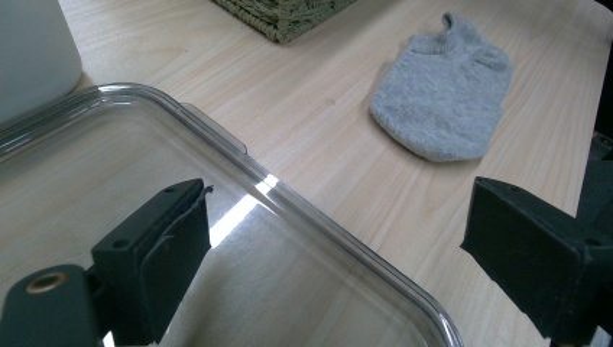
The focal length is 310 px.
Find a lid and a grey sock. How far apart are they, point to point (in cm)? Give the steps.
Lid: pixel (294, 286), depth: about 12.4 cm
Grey sock: pixel (441, 90), depth: about 21.3 cm
Gap in the image plane: about 14.1 cm
Depth gap = 21.3 - 12.4 = 8.9 cm
Distance = sqrt(gap in the image plane^2 + depth gap^2) = sqrt(14.1^2 + 8.9^2) = 16.7 cm
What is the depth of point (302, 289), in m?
0.124
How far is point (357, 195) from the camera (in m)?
0.154
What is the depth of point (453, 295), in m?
0.136
